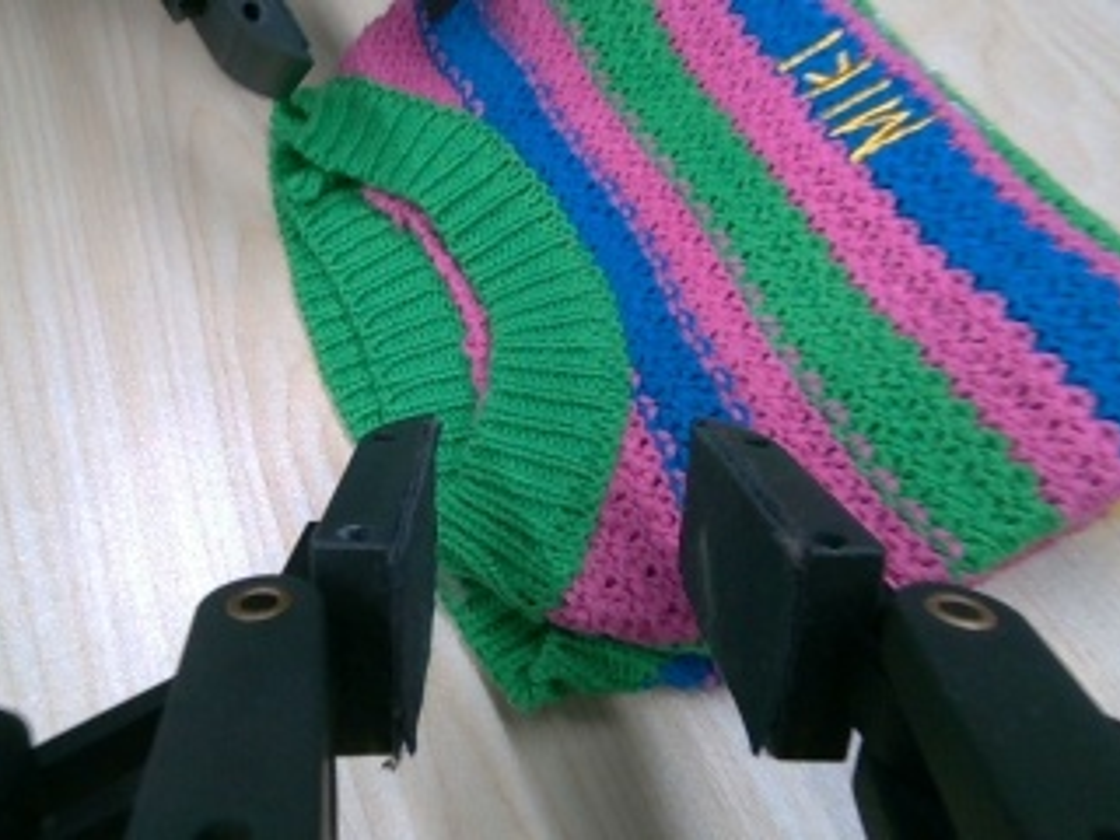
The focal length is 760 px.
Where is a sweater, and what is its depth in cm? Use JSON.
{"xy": [796, 299], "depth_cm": 13.2}
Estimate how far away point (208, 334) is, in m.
0.16
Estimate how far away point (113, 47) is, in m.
0.20
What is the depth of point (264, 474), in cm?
14.2
